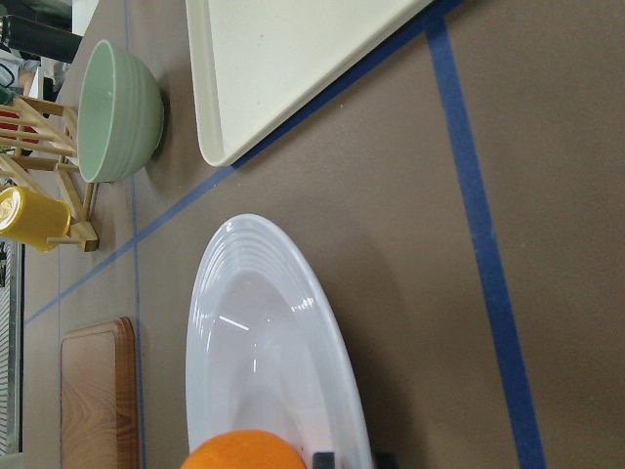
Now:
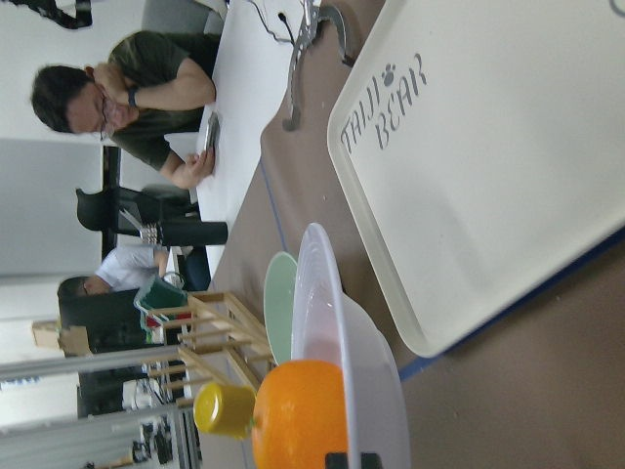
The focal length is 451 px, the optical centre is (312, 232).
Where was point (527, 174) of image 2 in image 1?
out of view
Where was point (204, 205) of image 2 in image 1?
[76, 18]
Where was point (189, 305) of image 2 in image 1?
[15, 105]
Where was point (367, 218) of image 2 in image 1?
[204, 13]
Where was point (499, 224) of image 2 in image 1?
[314, 19]
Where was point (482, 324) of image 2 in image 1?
[274, 134]
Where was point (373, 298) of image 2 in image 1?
[192, 109]
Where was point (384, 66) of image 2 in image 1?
out of view
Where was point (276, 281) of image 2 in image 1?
[100, 79]
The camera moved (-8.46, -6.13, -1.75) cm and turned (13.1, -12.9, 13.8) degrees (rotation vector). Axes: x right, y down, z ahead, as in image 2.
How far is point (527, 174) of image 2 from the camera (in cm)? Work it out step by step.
Match in image 1: out of view, so can't triangulate
Depth by eye ≈ 27.9 cm
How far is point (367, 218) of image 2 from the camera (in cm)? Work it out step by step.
Match in image 1: (204, 13)
Lens distortion: small
With the camera's turn undone = (204, 13) rotated by (-13.1, 12.9, -13.8) degrees = (279, 151)
Disparity in x = 279 − 367 = -88 px
Pixels from centre = 279 − 312 = -33 px
Depth = (focal length × move right − pixels from centre × move ahead) ÷ disparity = (451 × (-8.46) − (-33) × (-1.75)) ÷ (-88) = (-3815.46 − 57.75) ÷ (-88) = -3873.21 ÷ (-88) = 44.0 cm
